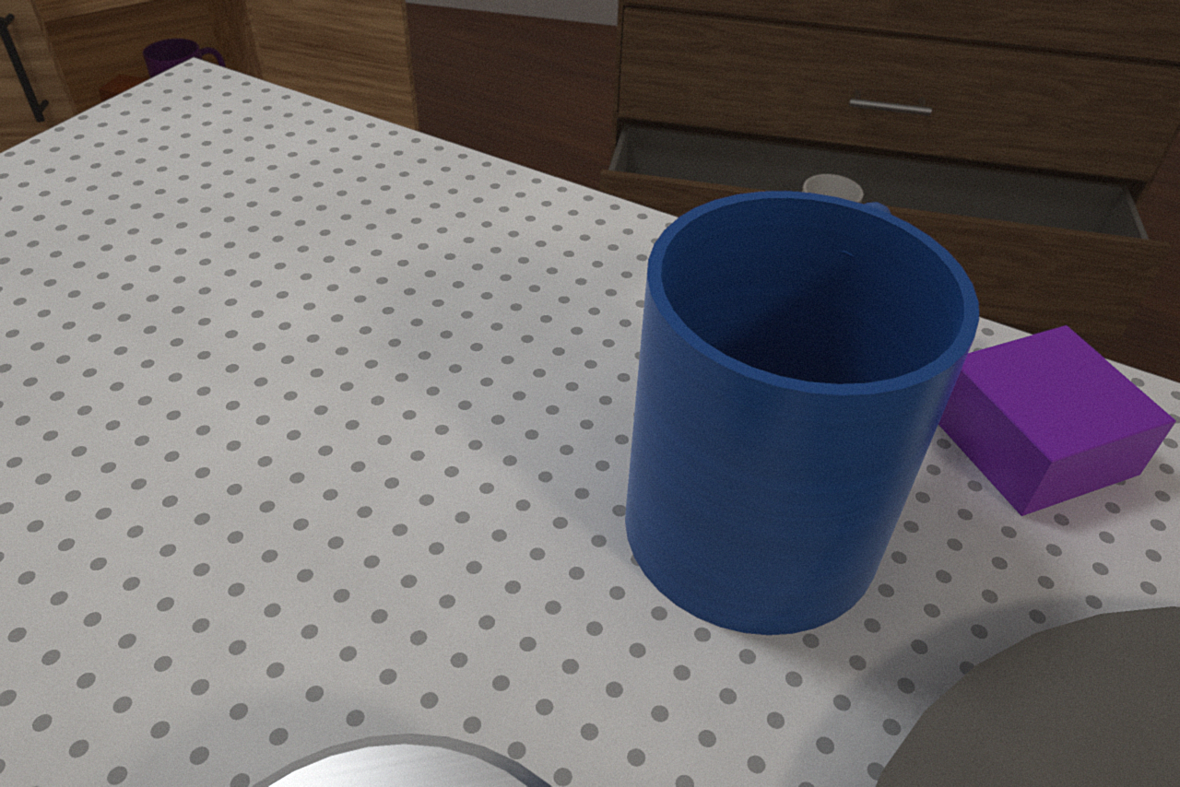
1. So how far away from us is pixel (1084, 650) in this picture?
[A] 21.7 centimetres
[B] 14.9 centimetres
A
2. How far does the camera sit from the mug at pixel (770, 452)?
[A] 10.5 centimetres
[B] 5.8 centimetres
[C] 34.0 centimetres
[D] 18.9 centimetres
D
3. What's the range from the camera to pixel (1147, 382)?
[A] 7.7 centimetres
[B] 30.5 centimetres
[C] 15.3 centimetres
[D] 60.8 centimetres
B
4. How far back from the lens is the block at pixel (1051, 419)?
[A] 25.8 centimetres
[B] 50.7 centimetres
A
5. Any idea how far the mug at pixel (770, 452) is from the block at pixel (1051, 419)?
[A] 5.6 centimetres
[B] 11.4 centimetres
B
